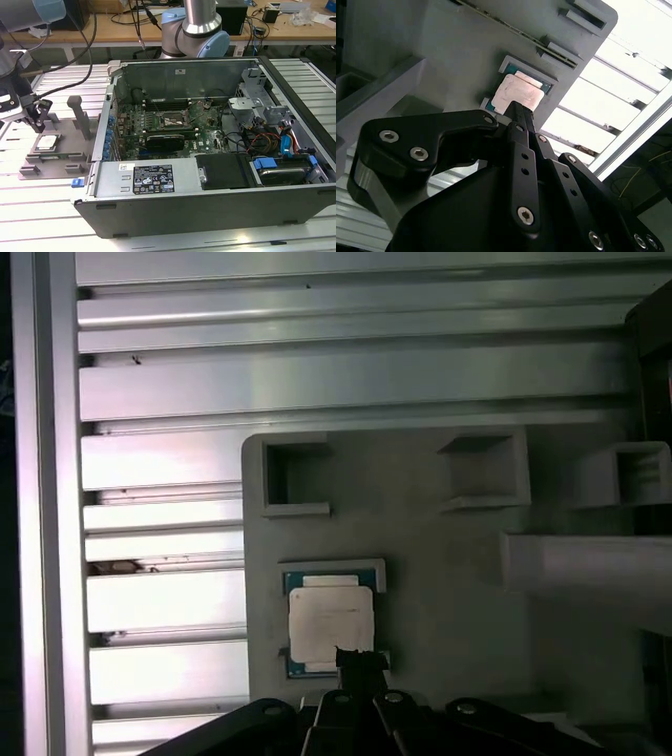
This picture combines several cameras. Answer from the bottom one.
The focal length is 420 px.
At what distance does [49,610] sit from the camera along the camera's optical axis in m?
0.229

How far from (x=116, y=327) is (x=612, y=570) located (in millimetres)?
273

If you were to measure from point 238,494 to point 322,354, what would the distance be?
0.094 m

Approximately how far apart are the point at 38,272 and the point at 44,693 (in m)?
0.239

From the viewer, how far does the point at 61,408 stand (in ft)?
0.771

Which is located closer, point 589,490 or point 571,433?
point 589,490

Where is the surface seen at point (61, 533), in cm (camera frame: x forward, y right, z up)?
(23.2, -15.4, -1.3)

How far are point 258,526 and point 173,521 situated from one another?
5.0 cm

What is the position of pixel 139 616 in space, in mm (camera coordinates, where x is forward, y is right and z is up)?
(231, -109, -60)

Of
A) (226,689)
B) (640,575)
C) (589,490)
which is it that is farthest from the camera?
(226,689)

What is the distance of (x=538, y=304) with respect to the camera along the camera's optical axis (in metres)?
0.242

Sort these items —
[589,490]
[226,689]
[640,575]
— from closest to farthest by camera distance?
[640,575], [589,490], [226,689]

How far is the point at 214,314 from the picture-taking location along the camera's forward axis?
239mm

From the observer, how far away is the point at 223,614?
0.231 metres

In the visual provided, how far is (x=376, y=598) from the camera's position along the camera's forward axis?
0.227 m

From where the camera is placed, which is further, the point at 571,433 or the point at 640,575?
the point at 571,433

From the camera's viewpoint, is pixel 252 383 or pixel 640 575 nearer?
pixel 640 575

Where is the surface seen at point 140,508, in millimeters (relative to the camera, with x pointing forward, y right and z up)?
(234, -110, 1)

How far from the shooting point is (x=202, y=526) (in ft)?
0.768

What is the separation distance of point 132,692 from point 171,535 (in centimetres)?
9.0

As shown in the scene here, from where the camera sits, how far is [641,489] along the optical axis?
205 millimetres

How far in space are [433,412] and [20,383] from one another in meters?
0.236

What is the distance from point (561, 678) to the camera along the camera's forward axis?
22.7cm
